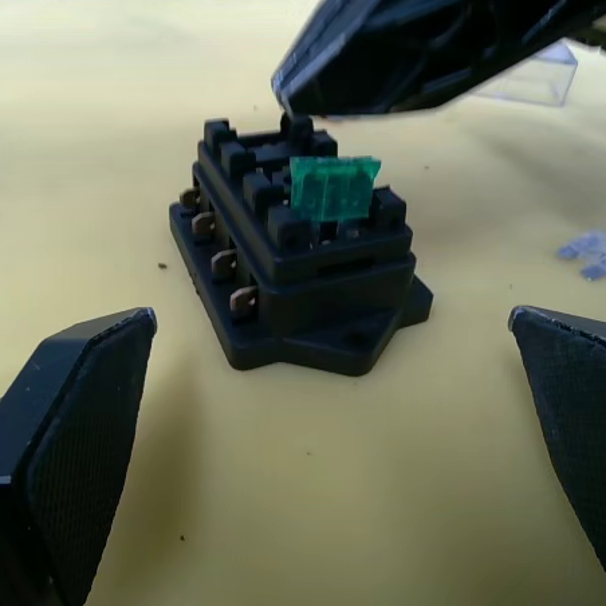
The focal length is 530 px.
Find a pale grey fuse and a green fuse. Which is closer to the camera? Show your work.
Pale grey fuse: pixel (597, 252), depth ≈ 16.2 cm
Green fuse: pixel (335, 185), depth ≈ 10.7 cm
Depths: 10.7 < 16.2
Answer: green fuse
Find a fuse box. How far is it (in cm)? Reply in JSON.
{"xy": [299, 264], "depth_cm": 10.9}
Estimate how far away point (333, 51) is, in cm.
9.1
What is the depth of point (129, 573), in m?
0.082
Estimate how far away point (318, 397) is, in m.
0.114
